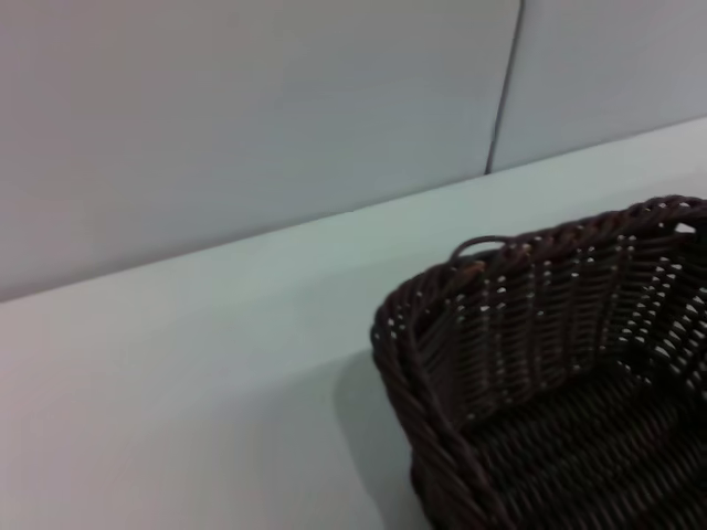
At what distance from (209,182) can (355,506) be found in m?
0.218

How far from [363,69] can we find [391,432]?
0.218m

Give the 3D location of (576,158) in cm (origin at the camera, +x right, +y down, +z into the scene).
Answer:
(18.0, -8.6, 53.1)

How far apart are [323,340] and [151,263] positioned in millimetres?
137

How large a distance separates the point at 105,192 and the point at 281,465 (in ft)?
0.643

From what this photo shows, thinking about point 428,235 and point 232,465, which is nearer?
point 232,465

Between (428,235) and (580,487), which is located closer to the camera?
(580,487)

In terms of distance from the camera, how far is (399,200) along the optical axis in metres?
0.500

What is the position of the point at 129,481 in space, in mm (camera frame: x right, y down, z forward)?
(-110, 109, 344)

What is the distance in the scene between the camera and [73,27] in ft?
1.099

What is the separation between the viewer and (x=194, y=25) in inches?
14.04

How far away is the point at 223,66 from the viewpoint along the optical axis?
379 millimetres

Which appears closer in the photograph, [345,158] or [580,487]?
[580,487]

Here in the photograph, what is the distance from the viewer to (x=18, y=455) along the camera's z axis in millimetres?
355

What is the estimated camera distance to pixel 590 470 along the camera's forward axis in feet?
1.133

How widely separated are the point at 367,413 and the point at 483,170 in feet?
0.753

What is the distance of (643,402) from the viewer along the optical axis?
1.229 ft

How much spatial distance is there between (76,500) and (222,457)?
7.3 centimetres

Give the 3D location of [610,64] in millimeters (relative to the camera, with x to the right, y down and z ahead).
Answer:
(189, -146, 486)

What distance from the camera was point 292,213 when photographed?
0.477 metres

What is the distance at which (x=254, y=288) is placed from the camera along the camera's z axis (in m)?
0.439
